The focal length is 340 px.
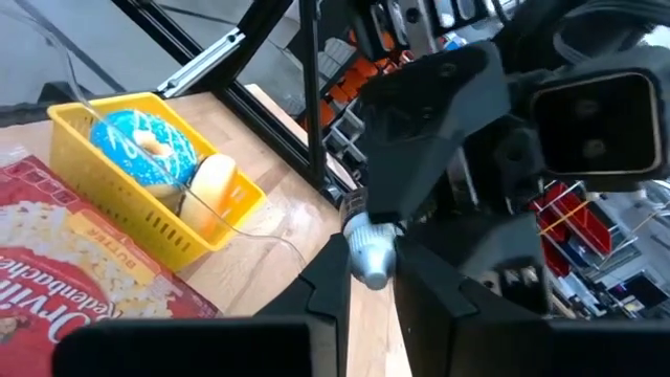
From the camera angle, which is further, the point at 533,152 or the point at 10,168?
the point at 10,168

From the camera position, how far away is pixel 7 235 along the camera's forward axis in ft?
0.563

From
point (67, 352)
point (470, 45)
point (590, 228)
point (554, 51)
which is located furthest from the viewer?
point (590, 228)

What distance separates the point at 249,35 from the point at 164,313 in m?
0.423

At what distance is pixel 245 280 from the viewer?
0.328m

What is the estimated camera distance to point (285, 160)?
0.564 meters

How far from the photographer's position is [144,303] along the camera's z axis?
20.1cm

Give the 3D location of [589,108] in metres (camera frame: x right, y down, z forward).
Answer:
(0.108, -0.035, 0.143)

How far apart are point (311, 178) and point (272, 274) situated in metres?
0.233

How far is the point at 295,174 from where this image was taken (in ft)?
1.830

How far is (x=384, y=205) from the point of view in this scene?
0.321 ft

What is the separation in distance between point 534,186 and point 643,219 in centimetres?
575.1

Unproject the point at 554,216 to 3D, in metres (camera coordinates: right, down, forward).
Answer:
(2.673, 0.327, 4.118)

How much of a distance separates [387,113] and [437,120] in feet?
0.098

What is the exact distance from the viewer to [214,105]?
0.521m

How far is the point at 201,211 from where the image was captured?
0.262m

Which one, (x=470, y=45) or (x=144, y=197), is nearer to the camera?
(x=470, y=45)
